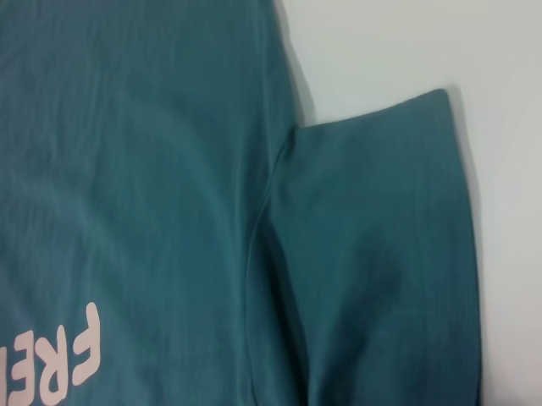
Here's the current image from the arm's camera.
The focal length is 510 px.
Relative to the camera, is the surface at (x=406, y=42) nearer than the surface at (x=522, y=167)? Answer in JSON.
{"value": false}
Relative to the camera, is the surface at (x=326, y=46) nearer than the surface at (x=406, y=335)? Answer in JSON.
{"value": false}
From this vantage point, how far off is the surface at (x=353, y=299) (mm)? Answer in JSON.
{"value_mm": 226}
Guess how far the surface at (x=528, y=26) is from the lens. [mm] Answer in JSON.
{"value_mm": 213}
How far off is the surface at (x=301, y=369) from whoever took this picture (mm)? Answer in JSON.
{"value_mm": 231}
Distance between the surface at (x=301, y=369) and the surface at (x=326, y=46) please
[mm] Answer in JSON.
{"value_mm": 167}
